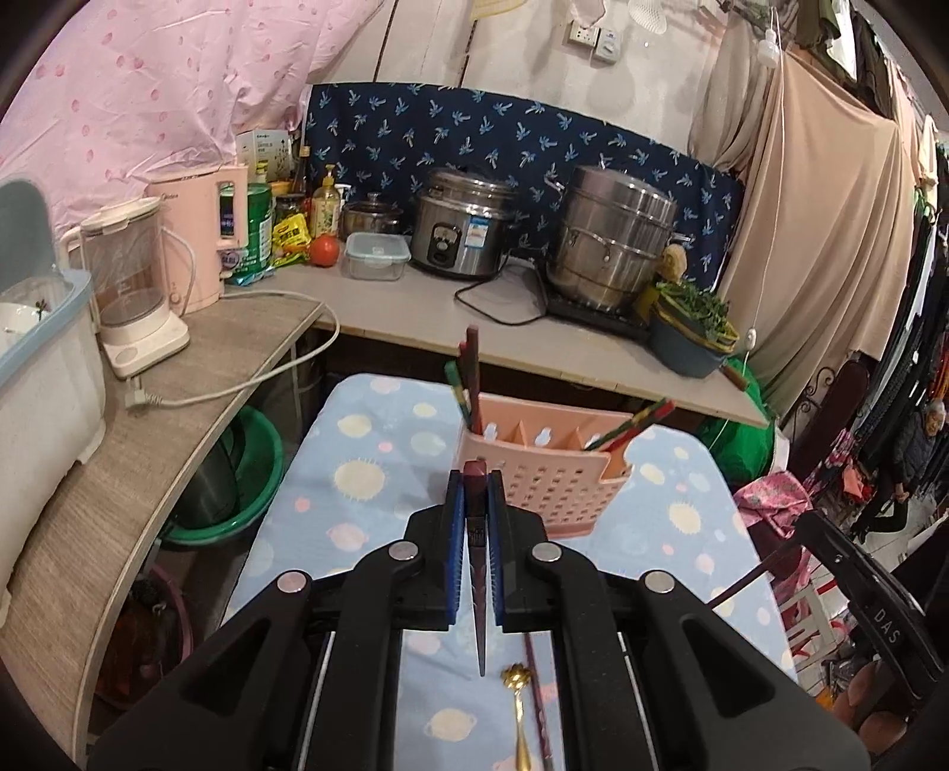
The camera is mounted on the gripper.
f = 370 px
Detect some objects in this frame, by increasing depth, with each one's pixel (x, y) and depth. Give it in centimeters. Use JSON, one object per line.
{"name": "pink plastic basket", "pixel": [537, 447], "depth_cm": 30.8}
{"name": "pink electric kettle", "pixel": [191, 199], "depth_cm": 38.7}
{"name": "green can", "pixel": [260, 223], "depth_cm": 59.8}
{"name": "green plastic basin", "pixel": [260, 471], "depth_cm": 61.2}
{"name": "stainless steel steamer pot", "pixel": [615, 226], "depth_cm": 68.9}
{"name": "clear plastic food container", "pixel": [366, 255], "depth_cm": 73.2}
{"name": "red tomato", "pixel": [324, 250], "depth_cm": 77.0}
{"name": "silver rice cooker", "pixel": [462, 218], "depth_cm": 77.6}
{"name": "yellow soap bottle", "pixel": [325, 206], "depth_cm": 84.7}

